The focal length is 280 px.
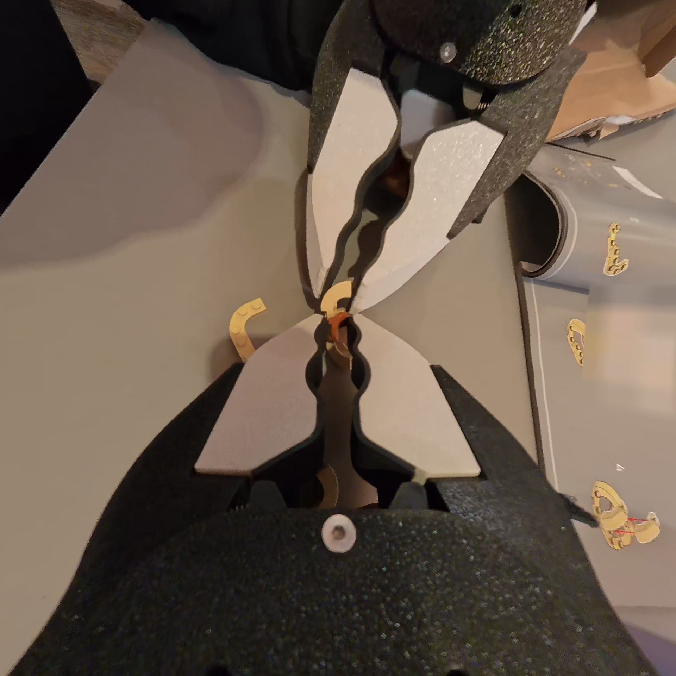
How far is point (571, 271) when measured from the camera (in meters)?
0.179

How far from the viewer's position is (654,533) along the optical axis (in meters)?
0.159

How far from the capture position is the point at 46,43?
0.162m

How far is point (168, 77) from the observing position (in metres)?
0.199

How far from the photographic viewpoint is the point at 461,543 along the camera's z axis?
4.9cm

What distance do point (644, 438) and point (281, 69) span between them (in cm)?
34.8

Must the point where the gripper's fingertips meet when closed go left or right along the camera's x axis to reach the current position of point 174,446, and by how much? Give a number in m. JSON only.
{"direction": "left", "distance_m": 0.039}

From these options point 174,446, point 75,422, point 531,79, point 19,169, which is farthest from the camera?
point 19,169

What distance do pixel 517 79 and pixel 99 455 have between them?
8.80 inches

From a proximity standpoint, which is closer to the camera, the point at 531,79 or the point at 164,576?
the point at 164,576

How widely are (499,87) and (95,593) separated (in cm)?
17.4

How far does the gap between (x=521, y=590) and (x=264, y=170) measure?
22.5cm

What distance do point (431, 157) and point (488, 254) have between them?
0.381 ft

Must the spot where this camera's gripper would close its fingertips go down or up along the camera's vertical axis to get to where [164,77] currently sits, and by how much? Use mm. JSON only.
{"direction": "up", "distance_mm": 173}

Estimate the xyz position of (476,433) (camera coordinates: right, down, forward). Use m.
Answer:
(0.036, 0.024, 0.073)

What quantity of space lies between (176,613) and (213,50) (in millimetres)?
308

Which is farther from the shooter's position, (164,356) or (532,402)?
(532,402)

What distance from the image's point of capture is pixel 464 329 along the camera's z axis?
0.182 metres

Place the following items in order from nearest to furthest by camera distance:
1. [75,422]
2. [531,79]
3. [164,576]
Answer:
[164,576]
[531,79]
[75,422]

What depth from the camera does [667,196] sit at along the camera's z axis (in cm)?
26.4

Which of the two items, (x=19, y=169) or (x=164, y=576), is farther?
(x=19, y=169)

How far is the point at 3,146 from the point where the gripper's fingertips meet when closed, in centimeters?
19.6

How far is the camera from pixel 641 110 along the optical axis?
293 mm

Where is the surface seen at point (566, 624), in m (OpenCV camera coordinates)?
(0.033, 0.041, 0.041)

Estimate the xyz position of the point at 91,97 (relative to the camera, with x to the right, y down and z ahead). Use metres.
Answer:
(-0.173, -0.168, 0.199)

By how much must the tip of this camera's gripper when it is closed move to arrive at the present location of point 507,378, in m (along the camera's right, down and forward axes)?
(0.106, 0.034, 0.032)

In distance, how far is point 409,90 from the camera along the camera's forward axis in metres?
0.122
